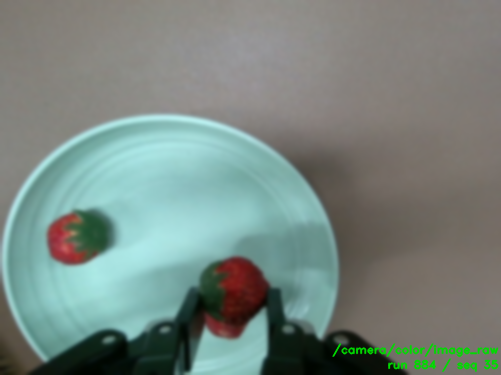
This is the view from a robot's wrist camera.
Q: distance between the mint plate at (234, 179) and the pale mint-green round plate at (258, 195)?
18 mm
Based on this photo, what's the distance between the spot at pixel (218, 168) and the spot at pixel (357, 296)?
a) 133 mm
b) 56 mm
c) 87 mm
a
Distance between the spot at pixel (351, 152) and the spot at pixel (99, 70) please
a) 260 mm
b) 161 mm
b
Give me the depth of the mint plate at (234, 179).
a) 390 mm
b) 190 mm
b
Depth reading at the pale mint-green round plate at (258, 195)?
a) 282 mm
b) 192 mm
b
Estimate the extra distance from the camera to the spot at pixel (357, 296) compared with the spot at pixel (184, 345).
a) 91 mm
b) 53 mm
a
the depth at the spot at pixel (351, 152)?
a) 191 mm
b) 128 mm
a
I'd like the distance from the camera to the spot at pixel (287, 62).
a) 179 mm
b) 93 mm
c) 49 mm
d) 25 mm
a
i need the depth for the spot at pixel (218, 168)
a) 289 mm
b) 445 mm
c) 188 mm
c
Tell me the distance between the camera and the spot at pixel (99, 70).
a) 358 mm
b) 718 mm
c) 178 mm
c
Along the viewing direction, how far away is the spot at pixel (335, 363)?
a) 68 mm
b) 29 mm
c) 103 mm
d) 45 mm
c
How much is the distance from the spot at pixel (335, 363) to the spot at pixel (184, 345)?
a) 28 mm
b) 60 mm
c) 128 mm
b
